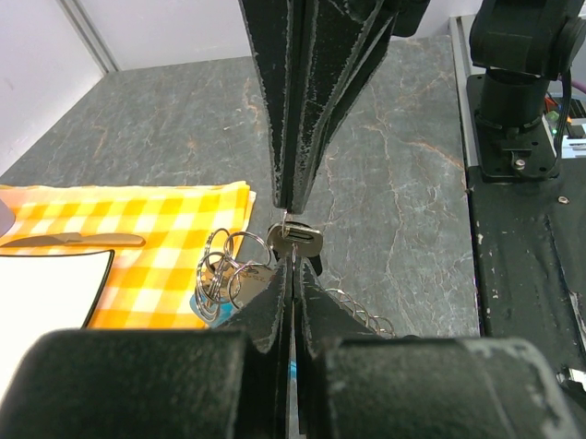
The camera is separated from pixel (62, 303) by 36.2 cm.
Pixel (23, 368) and pixel (106, 233) sit about 44.9 cm from each other.
Checking pixel (97, 257) against pixel (34, 110), the farther from the camera turns out to be pixel (34, 110).
The range offset of pixel (77, 184) beyond pixel (188, 269) is 15.9 cm.
The picture puts pixel (23, 368) at a depth of 3.2 cm.
Measured point to point, pixel (34, 110) and pixel (97, 257) are 46.7 cm apart.
The camera's distance to pixel (106, 233) comes out to 43.4 cm.
The 3D distance between pixel (77, 184) and pixel (62, 303) comes to 23.1 cm.
